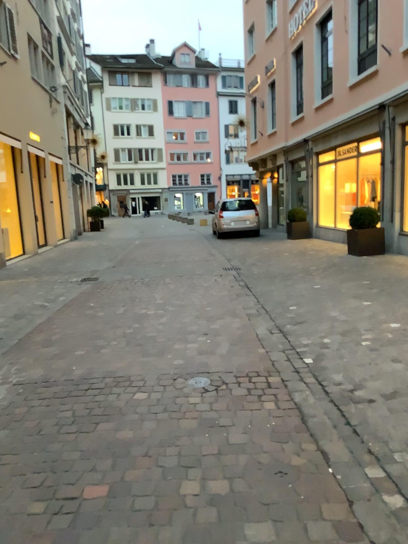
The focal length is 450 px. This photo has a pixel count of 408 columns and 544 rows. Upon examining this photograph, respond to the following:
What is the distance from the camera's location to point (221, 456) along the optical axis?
92.5 inches

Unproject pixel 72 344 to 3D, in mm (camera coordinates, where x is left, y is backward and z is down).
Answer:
(1283, -4398, 767)

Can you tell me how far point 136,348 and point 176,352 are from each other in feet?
1.37

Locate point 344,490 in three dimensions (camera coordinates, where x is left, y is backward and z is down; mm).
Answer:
(-644, -2047, 1027)

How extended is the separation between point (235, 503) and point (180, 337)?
2558 millimetres

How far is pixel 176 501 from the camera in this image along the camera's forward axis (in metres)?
2.00

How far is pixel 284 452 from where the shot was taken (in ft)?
7.77

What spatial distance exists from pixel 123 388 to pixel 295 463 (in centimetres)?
147

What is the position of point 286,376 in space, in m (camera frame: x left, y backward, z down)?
(-0.64, -3.43, 0.84)

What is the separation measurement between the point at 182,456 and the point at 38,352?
2.37m

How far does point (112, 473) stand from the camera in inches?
88.0

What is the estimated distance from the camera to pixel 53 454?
96.0 inches

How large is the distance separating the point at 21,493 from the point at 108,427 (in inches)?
26.5

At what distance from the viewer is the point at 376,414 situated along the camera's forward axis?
2.71 m

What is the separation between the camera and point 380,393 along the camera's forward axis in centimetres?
299

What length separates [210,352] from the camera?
13.2 feet

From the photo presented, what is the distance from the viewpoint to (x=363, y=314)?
4883 mm
